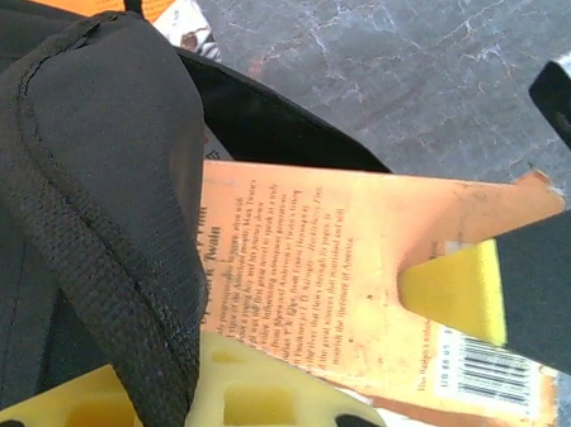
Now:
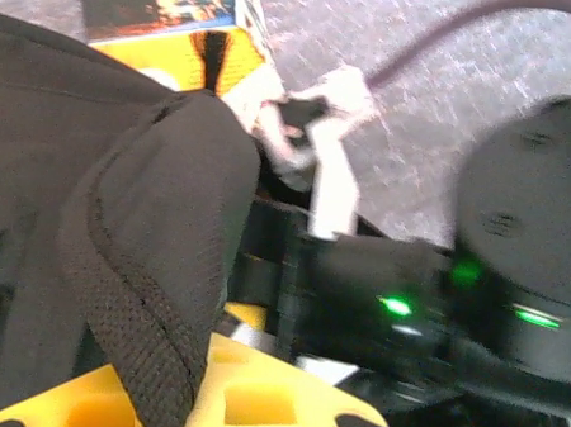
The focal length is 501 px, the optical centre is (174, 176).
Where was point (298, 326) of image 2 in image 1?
moved
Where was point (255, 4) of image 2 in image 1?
out of view
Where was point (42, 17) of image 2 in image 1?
out of view
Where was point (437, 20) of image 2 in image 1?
out of view
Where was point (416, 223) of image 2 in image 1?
[363, 141]
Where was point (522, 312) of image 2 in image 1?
moved
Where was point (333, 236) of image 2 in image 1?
moved
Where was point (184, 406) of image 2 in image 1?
on the gripper
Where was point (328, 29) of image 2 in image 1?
out of view
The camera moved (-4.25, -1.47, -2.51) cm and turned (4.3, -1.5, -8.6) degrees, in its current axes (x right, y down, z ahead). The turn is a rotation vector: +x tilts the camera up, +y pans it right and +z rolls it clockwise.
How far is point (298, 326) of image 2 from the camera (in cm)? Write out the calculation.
Match in image 1: it moved, so can't triangulate
Depth ≈ 20.0 cm
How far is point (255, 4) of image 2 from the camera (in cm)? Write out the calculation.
Match in image 1: out of view, so can't triangulate
Depth ≈ 46.4 cm
